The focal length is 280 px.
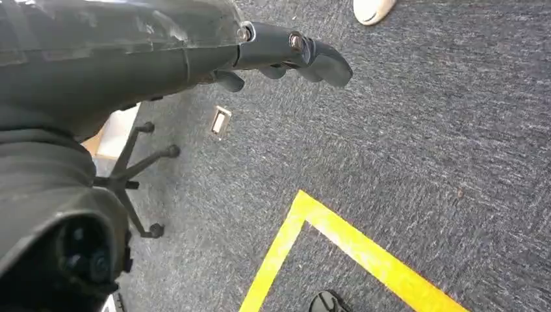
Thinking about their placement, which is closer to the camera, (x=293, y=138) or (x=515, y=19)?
(x=515, y=19)

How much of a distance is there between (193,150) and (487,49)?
959 mm

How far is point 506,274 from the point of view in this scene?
0.436 meters

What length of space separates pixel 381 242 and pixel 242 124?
572mm

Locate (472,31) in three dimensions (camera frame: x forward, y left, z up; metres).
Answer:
(0.537, -0.380, 0.242)

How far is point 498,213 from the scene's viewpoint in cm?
45.7

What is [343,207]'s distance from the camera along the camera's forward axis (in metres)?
0.642

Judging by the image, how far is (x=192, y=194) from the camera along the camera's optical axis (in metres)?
1.089

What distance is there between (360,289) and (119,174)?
107.6 cm

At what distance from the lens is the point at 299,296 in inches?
26.85

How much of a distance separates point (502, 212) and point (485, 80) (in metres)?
0.234

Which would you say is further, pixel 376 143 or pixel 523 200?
pixel 376 143

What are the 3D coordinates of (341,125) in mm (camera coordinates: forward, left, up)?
(686, -163, 76)

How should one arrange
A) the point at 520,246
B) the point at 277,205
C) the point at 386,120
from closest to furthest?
the point at 520,246
the point at 386,120
the point at 277,205

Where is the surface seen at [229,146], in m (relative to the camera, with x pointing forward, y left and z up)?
(0.976, 0.154, 0.036)

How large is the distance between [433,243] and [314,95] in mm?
447

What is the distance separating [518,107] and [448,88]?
116 millimetres

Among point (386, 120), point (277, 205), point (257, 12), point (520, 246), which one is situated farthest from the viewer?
point (257, 12)

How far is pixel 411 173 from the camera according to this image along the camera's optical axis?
557 mm

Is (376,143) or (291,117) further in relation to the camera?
(291,117)

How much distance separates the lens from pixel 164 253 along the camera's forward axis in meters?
1.159

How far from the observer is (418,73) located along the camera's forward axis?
1.922 ft

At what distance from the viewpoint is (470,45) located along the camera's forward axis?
533 mm
